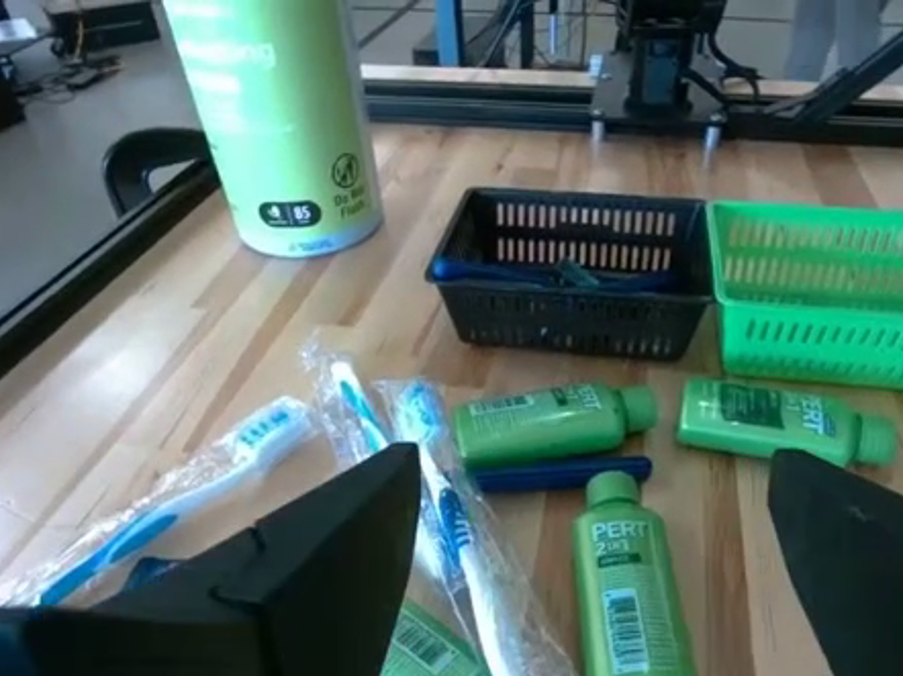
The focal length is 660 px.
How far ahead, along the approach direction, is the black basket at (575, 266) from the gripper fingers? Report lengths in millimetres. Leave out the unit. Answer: 323
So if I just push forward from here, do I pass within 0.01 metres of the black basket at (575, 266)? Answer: no
